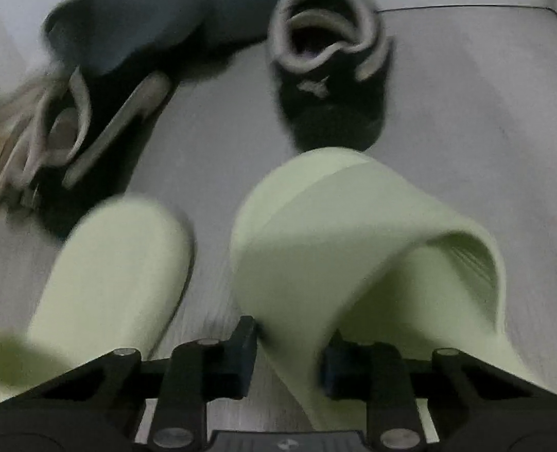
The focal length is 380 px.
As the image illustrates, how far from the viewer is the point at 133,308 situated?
19.0cm

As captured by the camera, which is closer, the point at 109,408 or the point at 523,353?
the point at 109,408

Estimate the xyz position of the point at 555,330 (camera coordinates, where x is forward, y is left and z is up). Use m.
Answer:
(0.155, -0.142, -0.053)

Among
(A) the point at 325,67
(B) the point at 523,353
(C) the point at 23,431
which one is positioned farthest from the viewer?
(A) the point at 325,67

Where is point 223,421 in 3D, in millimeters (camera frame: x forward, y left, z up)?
(175, 28, -98)

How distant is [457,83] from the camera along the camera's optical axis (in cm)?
28.4

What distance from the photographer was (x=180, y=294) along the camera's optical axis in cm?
21.9

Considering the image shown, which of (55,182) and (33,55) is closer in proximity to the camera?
(55,182)

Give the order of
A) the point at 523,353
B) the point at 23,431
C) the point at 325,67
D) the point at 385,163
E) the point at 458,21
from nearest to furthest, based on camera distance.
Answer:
the point at 23,431 → the point at 523,353 → the point at 325,67 → the point at 385,163 → the point at 458,21

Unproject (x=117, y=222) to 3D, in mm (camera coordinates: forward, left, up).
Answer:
(228, 102, 3)

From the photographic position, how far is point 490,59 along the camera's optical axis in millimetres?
295

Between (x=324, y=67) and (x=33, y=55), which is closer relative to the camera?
(x=324, y=67)

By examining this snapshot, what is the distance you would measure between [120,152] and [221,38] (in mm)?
162

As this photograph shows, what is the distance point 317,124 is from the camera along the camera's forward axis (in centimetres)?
22.6

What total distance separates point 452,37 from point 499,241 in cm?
25.0

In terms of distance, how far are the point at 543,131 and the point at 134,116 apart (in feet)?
1.066

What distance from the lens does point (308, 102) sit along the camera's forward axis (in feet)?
0.713

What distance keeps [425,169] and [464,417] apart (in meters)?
0.201

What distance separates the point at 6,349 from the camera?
0.166 meters

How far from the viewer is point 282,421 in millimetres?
168

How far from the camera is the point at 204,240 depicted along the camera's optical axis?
24.9 centimetres

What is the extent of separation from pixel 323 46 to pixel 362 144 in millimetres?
73

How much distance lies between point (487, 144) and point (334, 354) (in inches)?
8.41
